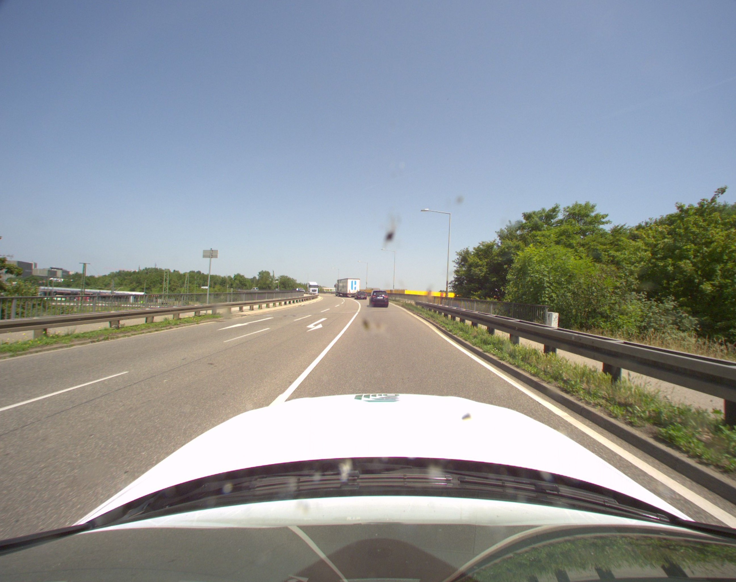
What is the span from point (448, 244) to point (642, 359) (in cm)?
2212

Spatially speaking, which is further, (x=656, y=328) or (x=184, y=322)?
(x=184, y=322)

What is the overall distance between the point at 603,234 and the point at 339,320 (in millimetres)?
20739

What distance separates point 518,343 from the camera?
6478 millimetres

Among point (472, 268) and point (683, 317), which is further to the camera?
point (472, 268)

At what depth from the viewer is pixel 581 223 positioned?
75.8 ft

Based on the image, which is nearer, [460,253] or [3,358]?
[3,358]

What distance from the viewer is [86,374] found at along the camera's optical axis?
5.11 metres

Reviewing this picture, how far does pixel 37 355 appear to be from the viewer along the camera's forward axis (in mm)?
6586

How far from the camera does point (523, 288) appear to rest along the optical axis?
10805 millimetres

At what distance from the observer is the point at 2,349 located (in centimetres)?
643

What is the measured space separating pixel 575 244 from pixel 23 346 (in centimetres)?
2561

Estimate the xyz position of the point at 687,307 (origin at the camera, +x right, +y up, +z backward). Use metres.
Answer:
(10.21, -0.58, -8.94)

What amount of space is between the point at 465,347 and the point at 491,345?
0.98m

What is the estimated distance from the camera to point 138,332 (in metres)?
9.58

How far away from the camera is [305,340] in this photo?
864 centimetres

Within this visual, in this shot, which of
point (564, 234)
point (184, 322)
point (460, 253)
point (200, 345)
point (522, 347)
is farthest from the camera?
point (460, 253)

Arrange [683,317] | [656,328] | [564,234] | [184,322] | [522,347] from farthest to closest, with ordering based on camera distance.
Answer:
1. [564,234]
2. [184,322]
3. [683,317]
4. [656,328]
5. [522,347]

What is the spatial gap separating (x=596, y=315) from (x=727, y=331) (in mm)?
3769

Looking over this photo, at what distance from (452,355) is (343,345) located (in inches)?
119

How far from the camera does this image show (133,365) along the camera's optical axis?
5.70 metres

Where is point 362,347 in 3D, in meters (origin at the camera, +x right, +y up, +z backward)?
(-0.28, -1.57, -7.46)

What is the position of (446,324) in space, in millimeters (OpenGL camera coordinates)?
(2842, -1343, -10720)
